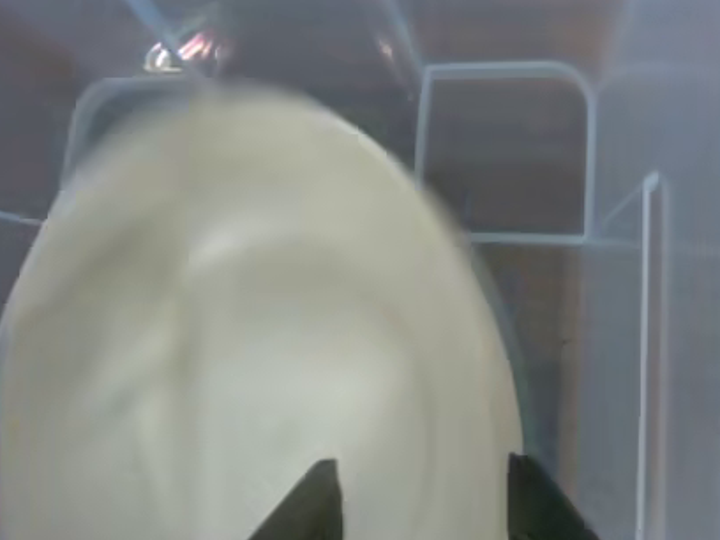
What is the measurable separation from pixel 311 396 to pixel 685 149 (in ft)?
0.570

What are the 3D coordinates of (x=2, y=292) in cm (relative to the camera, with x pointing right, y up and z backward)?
(-17.3, -1.1, -29.2)

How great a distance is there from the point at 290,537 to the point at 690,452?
7.14 inches

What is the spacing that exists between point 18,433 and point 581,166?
0.769 feet

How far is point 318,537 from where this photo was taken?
0.258 ft

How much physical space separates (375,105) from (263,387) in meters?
0.132

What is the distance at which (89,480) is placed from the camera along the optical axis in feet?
0.697

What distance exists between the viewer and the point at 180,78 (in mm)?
289

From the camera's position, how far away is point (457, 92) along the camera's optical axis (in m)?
0.248

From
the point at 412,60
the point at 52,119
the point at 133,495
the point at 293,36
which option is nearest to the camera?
the point at 133,495

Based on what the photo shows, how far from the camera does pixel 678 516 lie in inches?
7.53

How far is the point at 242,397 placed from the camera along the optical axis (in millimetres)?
215

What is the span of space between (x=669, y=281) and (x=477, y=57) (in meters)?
0.125

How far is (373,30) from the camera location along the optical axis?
266mm

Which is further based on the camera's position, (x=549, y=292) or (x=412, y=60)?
(x=412, y=60)

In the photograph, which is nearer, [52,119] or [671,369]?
[671,369]

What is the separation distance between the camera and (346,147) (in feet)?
0.617

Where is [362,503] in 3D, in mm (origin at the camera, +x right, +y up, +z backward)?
(1, -76, -185)

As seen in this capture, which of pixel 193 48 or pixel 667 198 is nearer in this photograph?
pixel 667 198

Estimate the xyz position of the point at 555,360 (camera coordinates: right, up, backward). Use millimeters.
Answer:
(75, -35, -214)

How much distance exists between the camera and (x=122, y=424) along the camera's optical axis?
21.8 cm

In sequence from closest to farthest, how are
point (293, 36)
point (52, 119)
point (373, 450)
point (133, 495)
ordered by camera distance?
point (373, 450) < point (133, 495) < point (293, 36) < point (52, 119)

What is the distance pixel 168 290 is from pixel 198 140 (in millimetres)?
57
